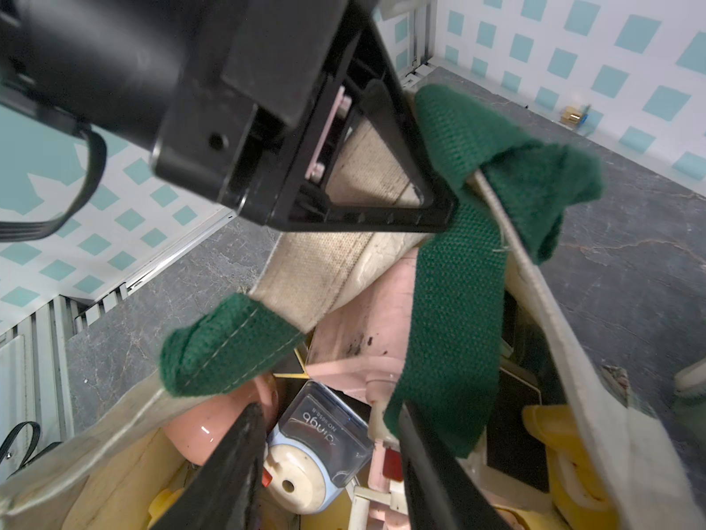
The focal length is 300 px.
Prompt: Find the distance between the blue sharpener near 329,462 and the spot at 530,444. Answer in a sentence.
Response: Between the blue sharpener near 329,462 and the spot at 530,444, the distance is 4.3 inches.

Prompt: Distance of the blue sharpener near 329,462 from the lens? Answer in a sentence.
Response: From the viewpoint of this photo, the blue sharpener near 329,462 is 7.2 inches away.

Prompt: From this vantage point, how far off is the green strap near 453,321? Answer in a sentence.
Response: The scene depth at the green strap near 453,321 is 4.7 inches.

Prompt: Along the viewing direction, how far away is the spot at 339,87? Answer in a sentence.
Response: From where the picture was taken, the spot at 339,87 is about 3.0 inches away.

